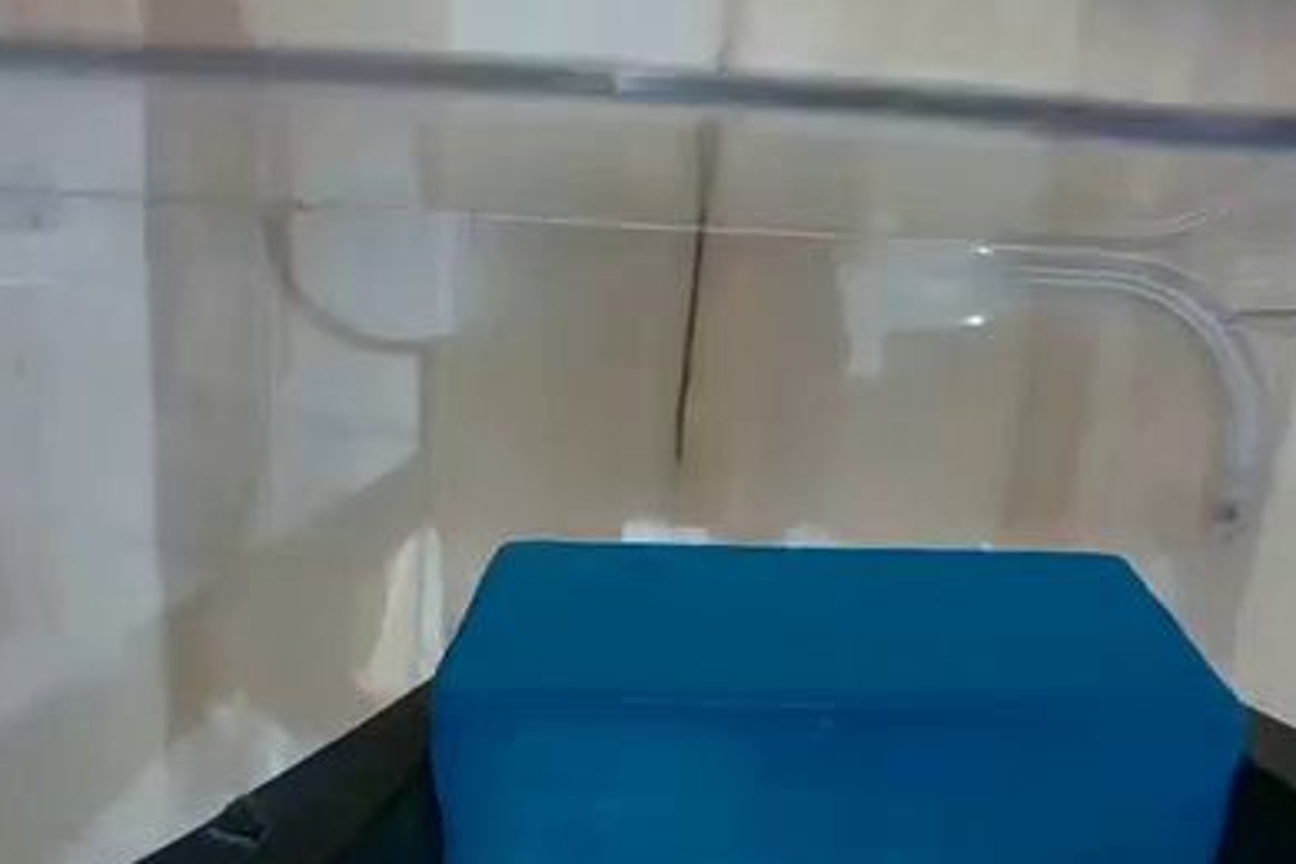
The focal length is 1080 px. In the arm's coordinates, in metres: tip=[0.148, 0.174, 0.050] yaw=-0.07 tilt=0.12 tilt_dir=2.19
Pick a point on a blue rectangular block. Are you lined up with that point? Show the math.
Blue rectangular block: pixel (829, 759)
Spot straight below the gripper: (829, 716)
Offset right in the picture ≈ -0.001 m
Offset up in the picture ≈ 0.009 m (measured in the arm's xy plane; from this camera angle, the point appears below the landing spot)
Picture right, in the arm's axes = (cos(yaw), sin(yaw)) = (cos(-0.07), sin(-0.07)) = (0.998, -0.070)
Picture up, in the arm's axes = (-sin(yaw), cos(yaw)) = (0.070, 0.998)
Move = offset right · picture right + offset up · picture up = -0.001 · (0.998, -0.070) + 0.009 · (0.070, 0.998) = (0.000, 0.009) m
Target = tip + move = (0.148, 0.174) + (0.000, 0.009) = (0.148, 0.183) m
Length of the move = √(0.000² + 0.009²) = 0.009 m
Lined up (within 0.02 m)? 0.009 < 0.02, so yes
